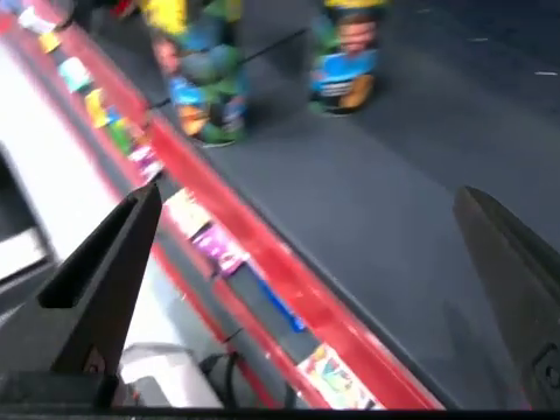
between the spot at pixel column 256, row 400 and the spot at pixel column 203, row 179 which is further from camera
The spot at pixel column 256, row 400, it's more distant.
Give the depth of the spot at pixel column 204, row 327 relative to the camera.
Estimated at 1.158 metres.
Estimate depth: the spot at pixel column 168, row 119.
Estimated at 0.398 metres.
Along the viewing direction, how far away is the spot at pixel column 231, row 99?
About 0.333 metres.
At what distance from the camera does the spot at pixel column 537, row 139 appear?
0.376 metres from the camera.
From the camera's point of view, is the spot at pixel column 344, row 132 more than 0.5 metres away? (Y/N)
N
dist the spot at pixel column 231, row 99 to the spot at pixel column 203, row 179?
Estimated: 0.077 metres.
